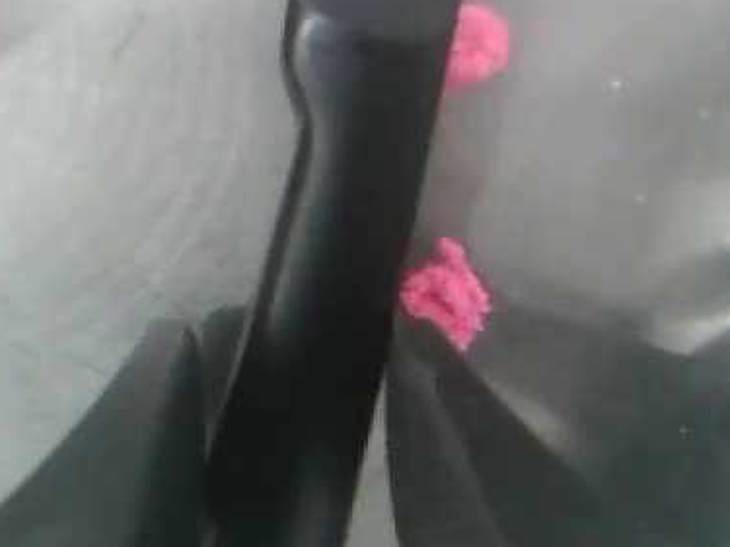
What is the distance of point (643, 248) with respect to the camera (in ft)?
0.441

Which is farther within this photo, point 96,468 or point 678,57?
point 678,57

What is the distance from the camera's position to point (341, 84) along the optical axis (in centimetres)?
10.3

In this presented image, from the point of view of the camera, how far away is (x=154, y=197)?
0.413 ft

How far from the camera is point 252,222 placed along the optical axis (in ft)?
0.418

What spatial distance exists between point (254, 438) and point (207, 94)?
0.047 metres

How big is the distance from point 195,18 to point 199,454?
55 mm

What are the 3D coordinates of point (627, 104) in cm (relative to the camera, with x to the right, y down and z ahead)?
(3.5, -2.3, 13.1)

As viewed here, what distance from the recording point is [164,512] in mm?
92

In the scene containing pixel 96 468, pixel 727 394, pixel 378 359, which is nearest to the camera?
pixel 96 468

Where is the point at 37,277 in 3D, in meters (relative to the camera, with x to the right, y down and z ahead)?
(-0.044, 0.001, 0.126)

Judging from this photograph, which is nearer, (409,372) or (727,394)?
(409,372)

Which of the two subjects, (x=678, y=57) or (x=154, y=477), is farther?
(x=678, y=57)

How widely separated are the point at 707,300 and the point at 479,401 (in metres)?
0.050

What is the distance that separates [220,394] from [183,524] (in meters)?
0.019

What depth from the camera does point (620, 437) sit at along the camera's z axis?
5.60 inches

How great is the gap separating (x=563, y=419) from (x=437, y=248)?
0.032 m

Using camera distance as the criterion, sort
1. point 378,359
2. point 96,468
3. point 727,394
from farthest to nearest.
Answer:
point 727,394, point 378,359, point 96,468

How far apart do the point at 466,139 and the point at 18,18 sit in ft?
0.200

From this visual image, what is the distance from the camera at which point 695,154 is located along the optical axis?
0.133 m

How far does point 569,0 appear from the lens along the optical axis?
0.418 ft

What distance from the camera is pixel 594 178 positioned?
13.2cm

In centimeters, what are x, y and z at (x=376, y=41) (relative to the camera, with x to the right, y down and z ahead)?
(0.1, -2.5, 10.3)
